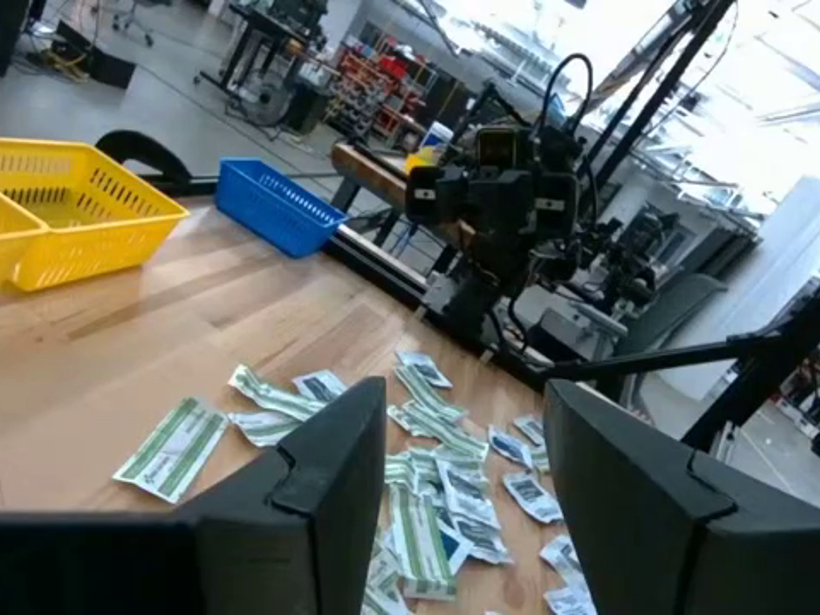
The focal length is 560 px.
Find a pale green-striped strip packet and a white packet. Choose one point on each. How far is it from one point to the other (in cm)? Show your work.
Pale green-striped strip packet: pixel (166, 462), depth ≈ 30.7 cm
White packet: pixel (535, 497), depth ≈ 49.7 cm
Gap in the image plane ≈ 26.0 cm
Depth gap = 49.7 - 30.7 = 19.0 cm
Distance = √(gap in the image plane² + depth gap²) = √(26.0² + 19.0²) = 32.2 cm
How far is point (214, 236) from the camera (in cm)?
60.5
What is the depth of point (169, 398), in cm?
35.2
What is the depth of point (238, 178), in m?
0.65
